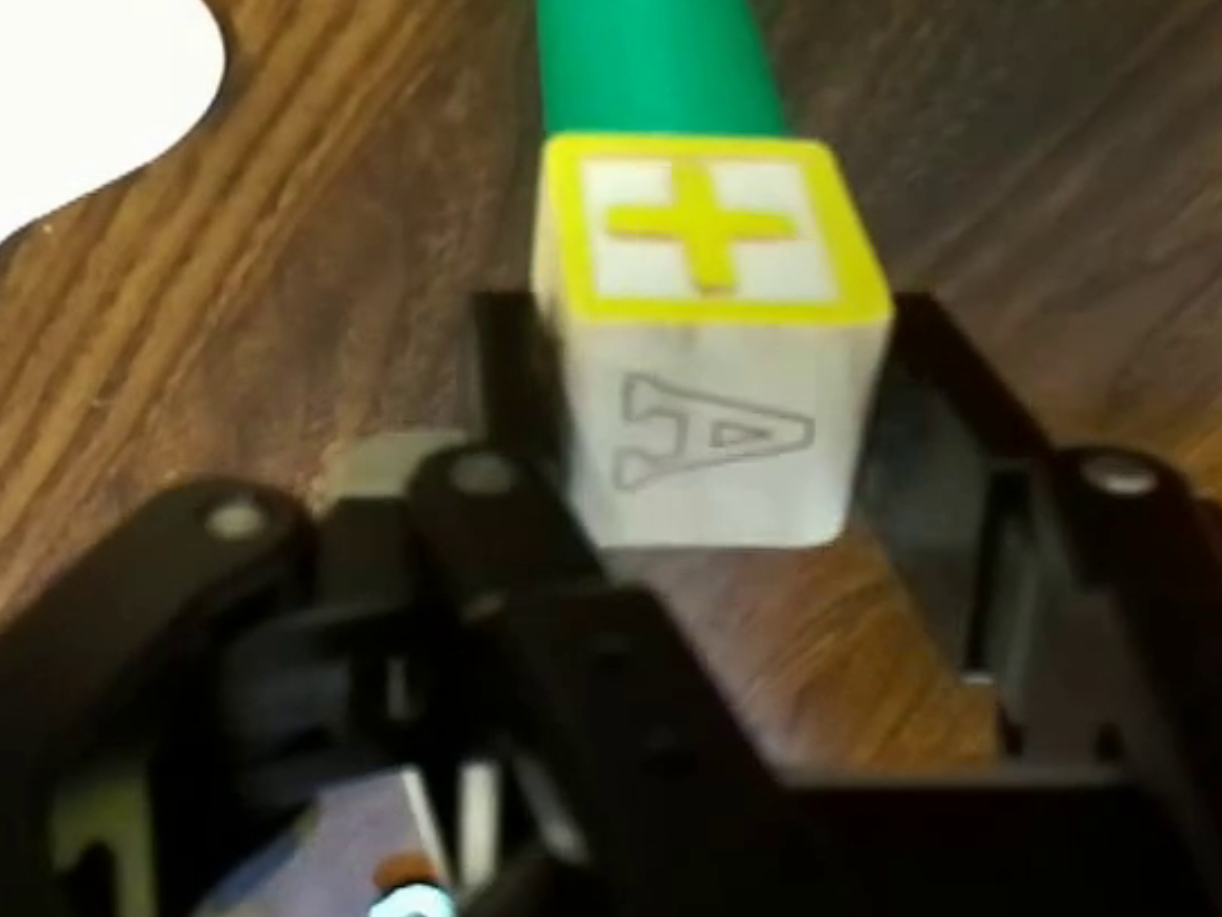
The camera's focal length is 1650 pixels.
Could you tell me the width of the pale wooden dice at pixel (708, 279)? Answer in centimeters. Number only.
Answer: 3.0
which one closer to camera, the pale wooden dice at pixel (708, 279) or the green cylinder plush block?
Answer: pale wooden dice
